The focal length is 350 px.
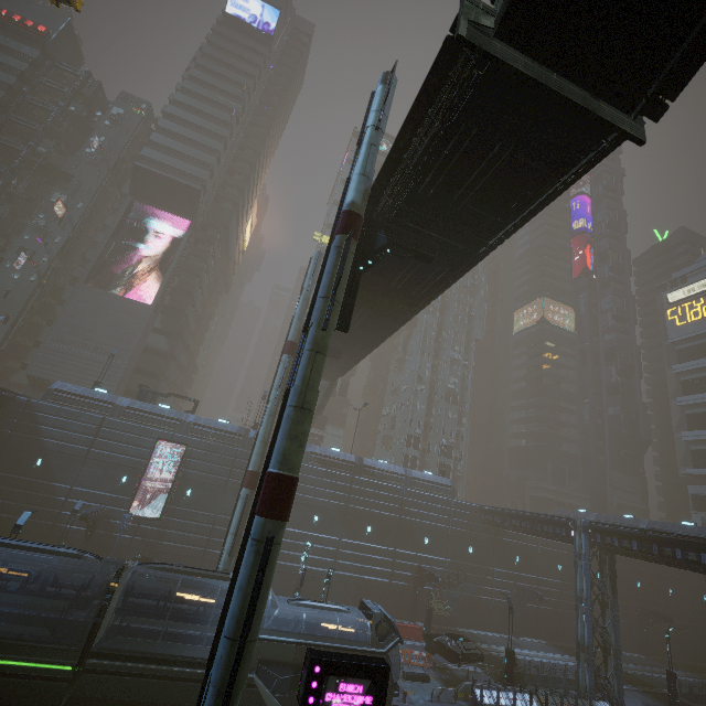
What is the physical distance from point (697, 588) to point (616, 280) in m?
55.5

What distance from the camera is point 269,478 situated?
30.1 ft

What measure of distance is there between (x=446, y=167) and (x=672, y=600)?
207ft

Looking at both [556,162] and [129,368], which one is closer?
[556,162]

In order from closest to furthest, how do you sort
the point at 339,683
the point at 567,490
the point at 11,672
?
the point at 339,683
the point at 11,672
the point at 567,490

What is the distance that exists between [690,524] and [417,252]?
1681 inches

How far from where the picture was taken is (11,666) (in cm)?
1354

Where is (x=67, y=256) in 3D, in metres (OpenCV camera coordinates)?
(-39.53, -13.38, 48.94)

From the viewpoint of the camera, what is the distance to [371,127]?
14188mm

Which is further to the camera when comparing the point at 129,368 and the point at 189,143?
the point at 189,143

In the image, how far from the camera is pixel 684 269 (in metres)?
69.4

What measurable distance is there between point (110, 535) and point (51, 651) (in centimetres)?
1777

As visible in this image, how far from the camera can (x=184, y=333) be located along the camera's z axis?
50094mm

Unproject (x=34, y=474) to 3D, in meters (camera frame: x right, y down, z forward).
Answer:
(-26.33, 10.08, 29.20)

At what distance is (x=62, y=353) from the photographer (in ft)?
137

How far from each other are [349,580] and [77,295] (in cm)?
4598

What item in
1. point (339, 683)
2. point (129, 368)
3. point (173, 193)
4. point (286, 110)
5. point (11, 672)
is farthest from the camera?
point (286, 110)

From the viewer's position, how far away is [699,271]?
63.8 metres

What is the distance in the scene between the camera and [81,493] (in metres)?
29.6

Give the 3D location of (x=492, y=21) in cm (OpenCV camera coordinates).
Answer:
(330, -785, 836)

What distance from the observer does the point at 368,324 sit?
22562 mm

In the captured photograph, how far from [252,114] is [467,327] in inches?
2211

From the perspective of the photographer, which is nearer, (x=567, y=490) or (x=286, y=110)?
(x=567, y=490)
